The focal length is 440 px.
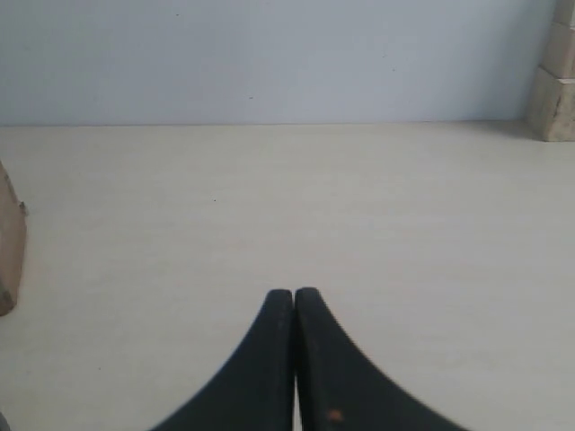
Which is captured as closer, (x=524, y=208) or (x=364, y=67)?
(x=524, y=208)

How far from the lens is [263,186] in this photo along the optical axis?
0.53 meters

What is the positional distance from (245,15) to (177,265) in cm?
36.5

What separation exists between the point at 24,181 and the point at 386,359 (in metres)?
0.49

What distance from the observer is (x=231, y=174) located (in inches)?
22.07

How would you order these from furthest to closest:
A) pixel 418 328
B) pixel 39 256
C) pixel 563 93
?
pixel 563 93, pixel 39 256, pixel 418 328

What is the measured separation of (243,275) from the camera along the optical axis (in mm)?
403

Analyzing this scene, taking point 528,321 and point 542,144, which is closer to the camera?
point 528,321

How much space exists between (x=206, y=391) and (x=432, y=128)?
0.63 metres

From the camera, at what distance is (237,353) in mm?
85

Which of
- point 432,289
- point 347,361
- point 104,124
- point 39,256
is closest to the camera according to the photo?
point 347,361

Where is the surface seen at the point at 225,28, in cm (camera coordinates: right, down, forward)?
(-8.3, -23.5, 61.5)

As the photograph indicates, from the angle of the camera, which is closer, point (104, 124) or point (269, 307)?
point (269, 307)

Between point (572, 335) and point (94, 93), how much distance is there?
67.3cm

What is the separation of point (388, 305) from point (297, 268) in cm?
8.8

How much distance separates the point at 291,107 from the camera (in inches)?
26.38

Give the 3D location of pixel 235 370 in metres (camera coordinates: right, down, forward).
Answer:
(-0.009, 0.030, 0.078)

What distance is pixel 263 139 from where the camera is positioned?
2.110ft

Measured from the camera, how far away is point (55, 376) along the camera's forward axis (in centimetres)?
32.2

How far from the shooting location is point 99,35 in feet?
2.09

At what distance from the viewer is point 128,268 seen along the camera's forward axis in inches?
16.42

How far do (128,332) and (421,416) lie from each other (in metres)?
0.33

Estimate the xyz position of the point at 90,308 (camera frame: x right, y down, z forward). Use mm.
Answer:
(-165, 93, 376)
